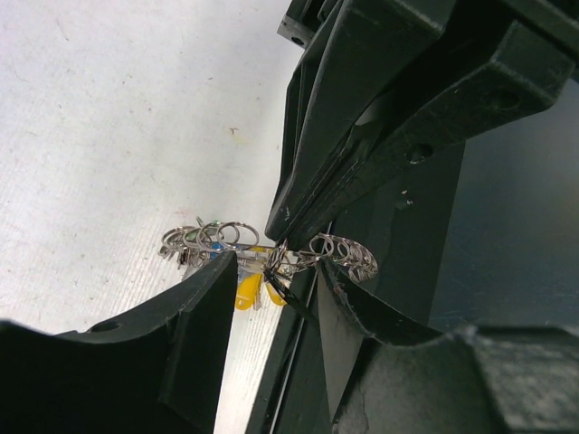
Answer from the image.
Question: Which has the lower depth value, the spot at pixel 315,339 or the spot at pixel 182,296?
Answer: The spot at pixel 182,296

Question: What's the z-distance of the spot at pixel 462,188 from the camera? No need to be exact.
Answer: 43cm

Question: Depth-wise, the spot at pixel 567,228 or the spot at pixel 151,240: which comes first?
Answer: The spot at pixel 151,240

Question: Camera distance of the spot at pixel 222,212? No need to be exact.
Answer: 36cm

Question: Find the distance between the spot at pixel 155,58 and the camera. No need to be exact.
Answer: 37cm

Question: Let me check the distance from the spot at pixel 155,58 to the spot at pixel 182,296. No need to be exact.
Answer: 35cm

